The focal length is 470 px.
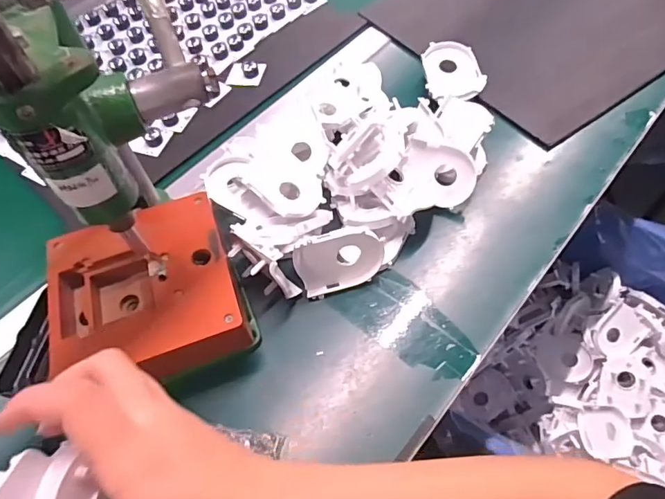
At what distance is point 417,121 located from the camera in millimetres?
524

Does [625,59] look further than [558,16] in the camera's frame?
No

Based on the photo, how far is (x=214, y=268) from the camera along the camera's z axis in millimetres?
409

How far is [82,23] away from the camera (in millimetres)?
704

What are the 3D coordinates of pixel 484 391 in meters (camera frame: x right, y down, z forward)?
(0.240, 0.225, 0.744)

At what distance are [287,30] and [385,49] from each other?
0.478 ft

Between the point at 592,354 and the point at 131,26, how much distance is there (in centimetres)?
83.0

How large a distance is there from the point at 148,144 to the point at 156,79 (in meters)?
0.309

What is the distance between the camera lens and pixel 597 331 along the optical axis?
686 millimetres

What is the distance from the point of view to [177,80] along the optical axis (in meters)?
0.300

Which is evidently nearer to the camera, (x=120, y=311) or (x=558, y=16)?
(x=120, y=311)

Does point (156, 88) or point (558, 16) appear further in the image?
point (558, 16)

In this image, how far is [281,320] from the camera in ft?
1.533

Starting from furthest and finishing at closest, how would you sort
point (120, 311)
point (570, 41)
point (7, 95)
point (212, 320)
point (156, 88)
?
point (570, 41) → point (120, 311) → point (212, 320) → point (156, 88) → point (7, 95)

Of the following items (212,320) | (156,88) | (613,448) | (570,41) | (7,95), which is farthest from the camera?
(570,41)

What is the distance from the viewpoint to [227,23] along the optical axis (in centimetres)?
69.8

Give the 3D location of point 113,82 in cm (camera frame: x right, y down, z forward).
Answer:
(-13.2, -10.0, 29.0)

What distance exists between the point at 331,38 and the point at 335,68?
0.085 metres

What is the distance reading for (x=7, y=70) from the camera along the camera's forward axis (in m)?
0.236

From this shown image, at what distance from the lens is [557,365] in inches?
28.04

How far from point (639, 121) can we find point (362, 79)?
0.333 m

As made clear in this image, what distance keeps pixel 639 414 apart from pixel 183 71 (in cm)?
71.6

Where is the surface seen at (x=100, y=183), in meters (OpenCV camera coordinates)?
(-0.142, -0.040, 0.294)
